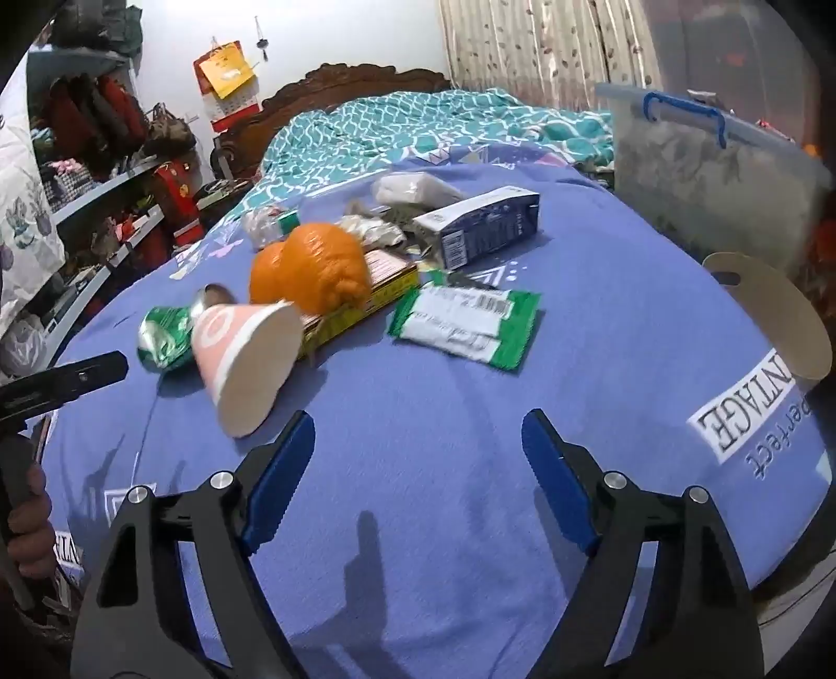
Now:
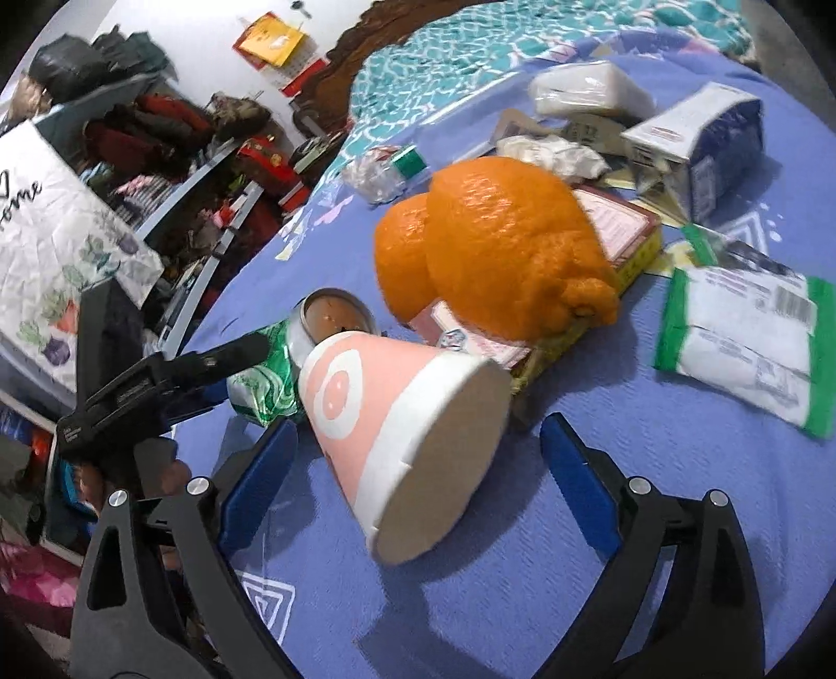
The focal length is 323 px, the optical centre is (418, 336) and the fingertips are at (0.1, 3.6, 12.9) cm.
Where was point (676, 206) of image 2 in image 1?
[438, 261]
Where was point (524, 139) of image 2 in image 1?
[357, 217]
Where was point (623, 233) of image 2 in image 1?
[390, 270]
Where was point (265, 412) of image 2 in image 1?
[160, 357]
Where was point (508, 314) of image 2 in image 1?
[310, 299]
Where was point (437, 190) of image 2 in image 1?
[293, 231]
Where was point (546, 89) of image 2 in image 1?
[384, 187]
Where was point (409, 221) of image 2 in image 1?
[275, 254]
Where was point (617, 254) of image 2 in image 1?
[381, 280]
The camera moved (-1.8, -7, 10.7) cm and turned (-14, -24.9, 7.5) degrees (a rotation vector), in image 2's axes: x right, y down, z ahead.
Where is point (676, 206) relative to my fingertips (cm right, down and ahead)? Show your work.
In image 1: (438, 261)
Lens distortion: too large to triangulate
Estimated depth ≈ 11.7 cm
Right of the camera ≈ 13.5 cm
Down from the camera ≈ -6.8 cm
Offset = (right, down, depth) - fingertips = (13.5, -6.8, 11.7) - (0.1, 3.6, 12.9) = (13.4, -10.4, -1.2) cm
If I closed now, would that point be between the fingertips? no
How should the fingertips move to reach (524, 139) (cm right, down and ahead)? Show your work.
In image 1: (357, 217)
Lens distortion: too large to triangulate
Estimated depth ≈ 15.8 cm
Right of the camera ≈ 6.3 cm
Down from the camera ≈ -11.7 cm
Offset = (right, down, depth) - fingertips = (6.3, -11.7, 15.8) - (0.1, 3.6, 12.9) = (6.2, -15.3, 2.9) cm
If I closed now, would that point be between the fingertips? no
